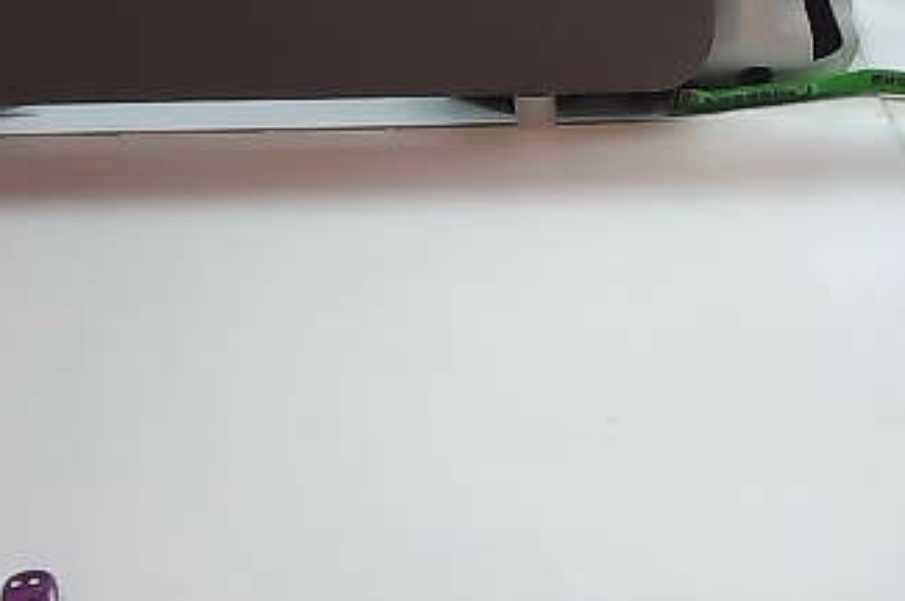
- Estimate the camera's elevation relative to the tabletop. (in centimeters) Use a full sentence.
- The camera is 23.7 cm above the tabletop.
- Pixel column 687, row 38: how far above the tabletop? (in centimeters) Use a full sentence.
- Pixel column 687, row 38 is 5.2 cm above the tabletop.
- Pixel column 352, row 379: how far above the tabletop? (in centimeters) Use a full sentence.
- Relative to the tabletop, the height of pixel column 352, row 379 is 0.0 cm.
